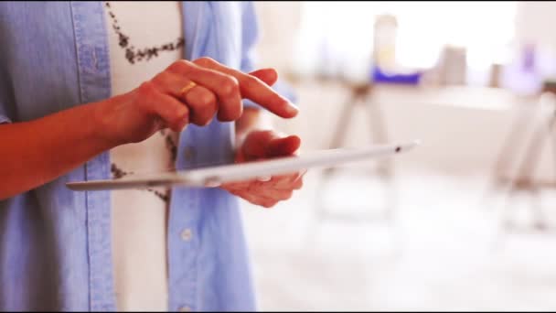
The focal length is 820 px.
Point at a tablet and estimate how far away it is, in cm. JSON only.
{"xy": [247, 168], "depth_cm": 54.4}
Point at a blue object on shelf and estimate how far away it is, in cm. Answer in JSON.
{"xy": [395, 77], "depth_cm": 423.8}
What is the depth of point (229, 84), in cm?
59.8
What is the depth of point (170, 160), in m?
0.90
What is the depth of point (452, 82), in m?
4.20
